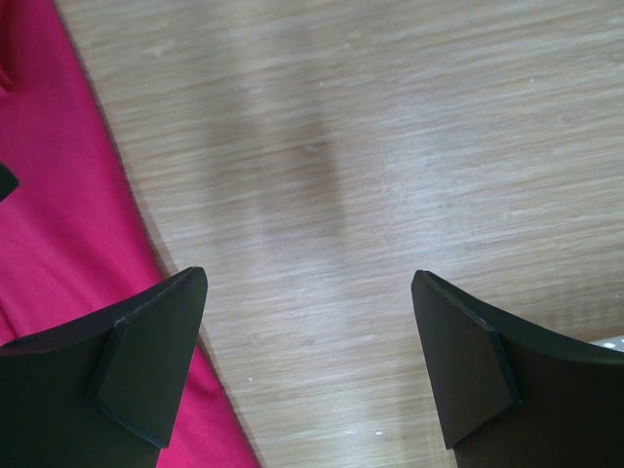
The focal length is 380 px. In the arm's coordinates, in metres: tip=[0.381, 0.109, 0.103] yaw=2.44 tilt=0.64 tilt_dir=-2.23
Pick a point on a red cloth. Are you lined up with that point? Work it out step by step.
Red cloth: pixel (76, 253)
Where the gripper would land if lowered vertically: (313, 230)
Error right in the picture ≈ -0.147 m
Error up in the picture ≈ -0.015 m
Picture right, in the arm's axes = (cos(yaw), sin(yaw)) = (cos(2.44), sin(2.44)) = (-0.764, 0.645)
Picture up, in the arm's axes = (-sin(yaw), cos(yaw)) = (-0.645, -0.764)
Move = error right * picture right + error up * picture up = -0.147 * (-0.764, 0.645) + (-0.015) * (-0.645, -0.764) = (0.122, -0.083) m
Target = tip + move = (0.381, 0.109) + (0.122, -0.083) = (0.503, 0.026) m
Length of the move = sqrt(0.122^2 + (-0.083)^2) = 0.148 m
Lined up (within 0.02 m)? 0.148 >= 0.02, so no
